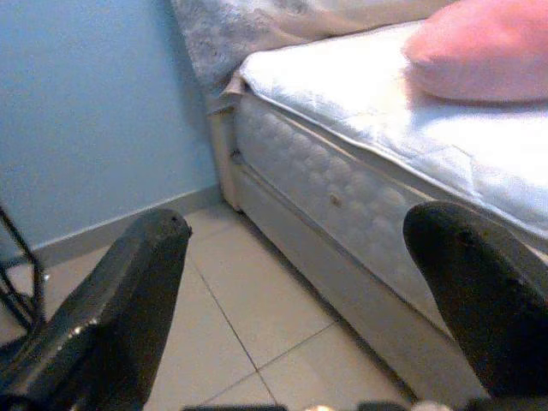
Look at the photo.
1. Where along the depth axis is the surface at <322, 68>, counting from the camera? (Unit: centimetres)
Looks like 77.8 cm.
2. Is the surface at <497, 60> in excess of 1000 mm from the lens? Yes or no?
no
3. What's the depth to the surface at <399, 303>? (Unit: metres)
Somewhere near 0.605 m.
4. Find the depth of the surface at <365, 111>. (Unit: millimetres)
I'd say 597 mm.
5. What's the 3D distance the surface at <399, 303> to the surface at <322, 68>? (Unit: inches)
approx 20.3 in
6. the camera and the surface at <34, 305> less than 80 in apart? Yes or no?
yes
